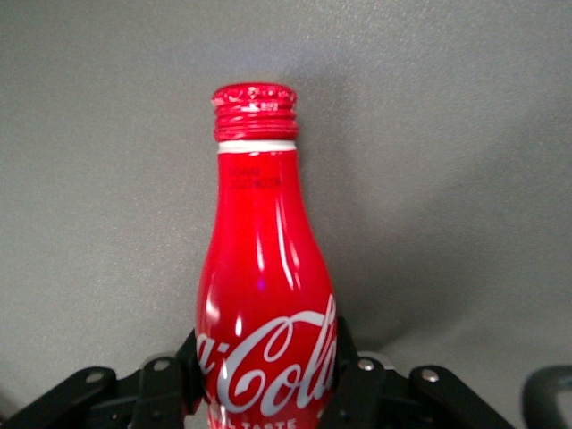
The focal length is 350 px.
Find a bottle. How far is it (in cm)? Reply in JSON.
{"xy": [264, 332], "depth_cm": 10.2}
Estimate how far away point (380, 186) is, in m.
0.136
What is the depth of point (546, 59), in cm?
12.0
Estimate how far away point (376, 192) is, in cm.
13.7
